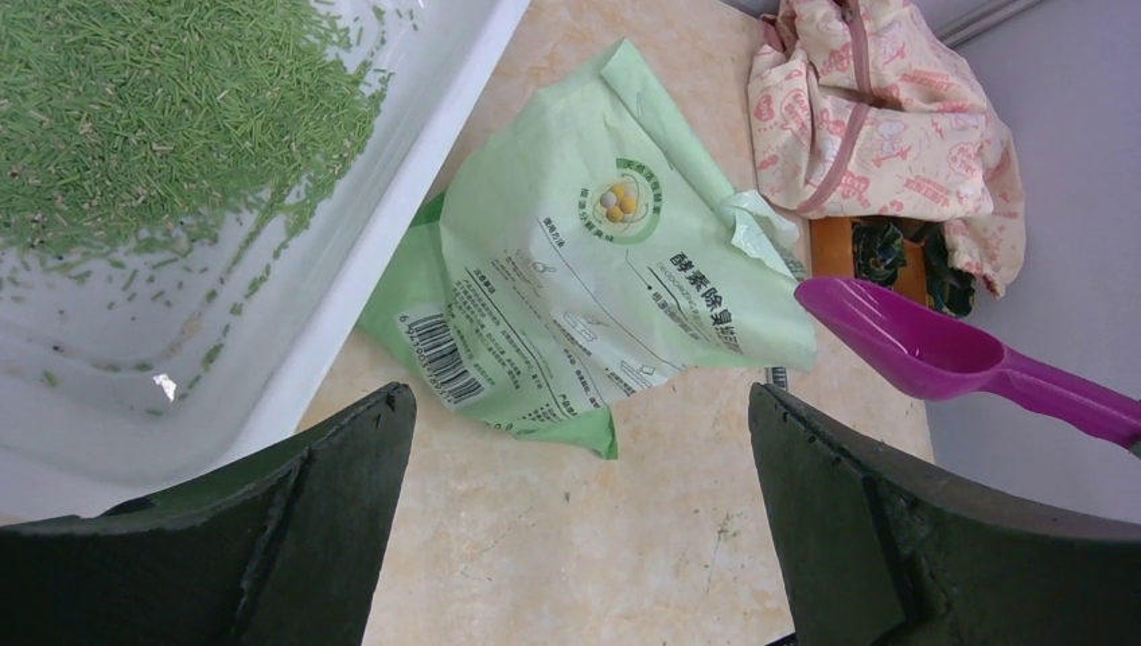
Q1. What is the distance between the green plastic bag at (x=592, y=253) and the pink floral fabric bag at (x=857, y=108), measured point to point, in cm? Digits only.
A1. 48.4

